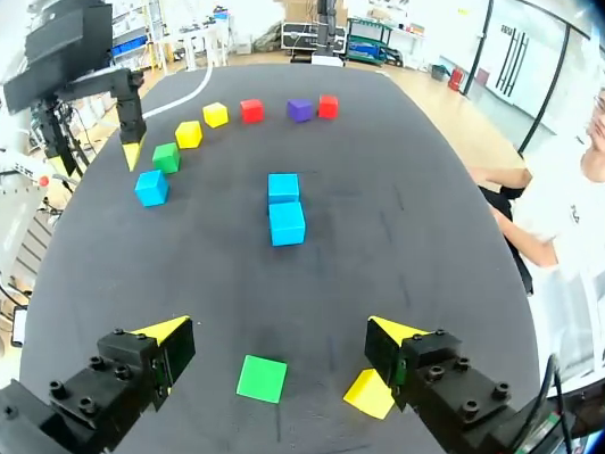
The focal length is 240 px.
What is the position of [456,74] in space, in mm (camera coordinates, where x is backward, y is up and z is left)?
(-2820, 2590, -2636)

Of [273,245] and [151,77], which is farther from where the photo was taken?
[151,77]

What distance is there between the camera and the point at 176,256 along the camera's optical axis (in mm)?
217

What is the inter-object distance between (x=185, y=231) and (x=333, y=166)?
7.84 inches

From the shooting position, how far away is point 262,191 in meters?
0.27

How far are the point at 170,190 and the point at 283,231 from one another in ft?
0.54

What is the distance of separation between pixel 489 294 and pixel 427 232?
113mm

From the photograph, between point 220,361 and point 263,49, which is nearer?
point 220,361

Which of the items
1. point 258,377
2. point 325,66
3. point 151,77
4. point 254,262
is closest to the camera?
point 258,377

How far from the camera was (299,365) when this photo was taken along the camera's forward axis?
0.17m

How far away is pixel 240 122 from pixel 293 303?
307 millimetres

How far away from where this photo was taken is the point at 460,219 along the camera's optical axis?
274 mm

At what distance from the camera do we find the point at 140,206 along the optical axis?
0.825 ft

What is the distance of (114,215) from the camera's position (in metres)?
0.24

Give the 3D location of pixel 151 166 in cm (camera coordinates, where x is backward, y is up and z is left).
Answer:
(-29.5, 9.1, 21.8)

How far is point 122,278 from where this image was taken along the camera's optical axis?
0.20 meters

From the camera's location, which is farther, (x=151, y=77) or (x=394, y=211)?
(x=151, y=77)

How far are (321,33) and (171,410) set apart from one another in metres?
2.97

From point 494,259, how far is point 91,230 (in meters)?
0.53

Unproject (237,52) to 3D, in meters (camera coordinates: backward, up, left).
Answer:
(-3.115, 2.908, 1.026)

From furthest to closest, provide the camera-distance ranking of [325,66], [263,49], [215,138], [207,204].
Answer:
1. [263,49]
2. [325,66]
3. [215,138]
4. [207,204]

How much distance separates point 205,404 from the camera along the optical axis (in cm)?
14.1

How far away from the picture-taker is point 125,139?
171 mm
